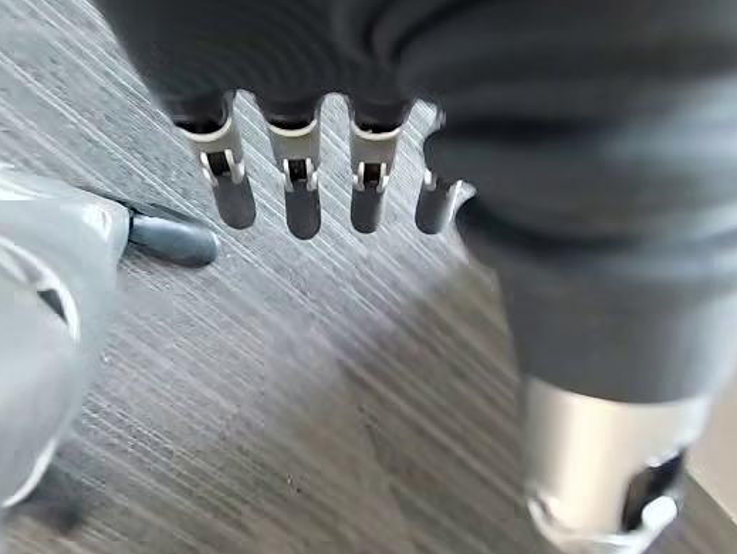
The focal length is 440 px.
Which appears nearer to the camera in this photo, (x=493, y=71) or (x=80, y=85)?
(x=493, y=71)

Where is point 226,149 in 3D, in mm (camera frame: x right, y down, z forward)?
(-43, -38, 138)

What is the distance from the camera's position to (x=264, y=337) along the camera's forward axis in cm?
64.8

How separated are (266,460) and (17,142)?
541 millimetres

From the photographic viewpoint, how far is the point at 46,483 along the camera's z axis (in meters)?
0.62

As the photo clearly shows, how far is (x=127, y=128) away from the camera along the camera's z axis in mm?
587

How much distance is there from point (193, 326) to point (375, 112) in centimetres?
57.7

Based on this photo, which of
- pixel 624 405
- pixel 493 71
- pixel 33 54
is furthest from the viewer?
pixel 33 54

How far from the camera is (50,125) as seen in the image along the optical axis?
1.878ft

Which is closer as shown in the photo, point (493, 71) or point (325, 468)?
point (493, 71)

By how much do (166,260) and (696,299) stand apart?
2.119 feet

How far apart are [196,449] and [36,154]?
45.0 centimetres

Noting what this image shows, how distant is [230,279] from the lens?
63.1cm

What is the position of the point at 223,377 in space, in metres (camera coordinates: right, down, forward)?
(-0.215, 0.149, 0.644)

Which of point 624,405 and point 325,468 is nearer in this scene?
point 624,405

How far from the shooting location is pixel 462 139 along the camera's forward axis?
0.06 metres

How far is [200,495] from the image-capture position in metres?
0.66

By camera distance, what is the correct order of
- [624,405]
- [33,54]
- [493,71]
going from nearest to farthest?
[493,71] < [624,405] < [33,54]

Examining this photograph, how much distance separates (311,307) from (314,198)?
48.8 centimetres

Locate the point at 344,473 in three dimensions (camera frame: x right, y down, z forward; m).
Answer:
(-0.039, 0.318, 0.691)

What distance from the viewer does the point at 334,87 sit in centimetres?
8.6

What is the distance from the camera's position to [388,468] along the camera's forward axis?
2.302 ft

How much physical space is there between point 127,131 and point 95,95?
5.2 cm
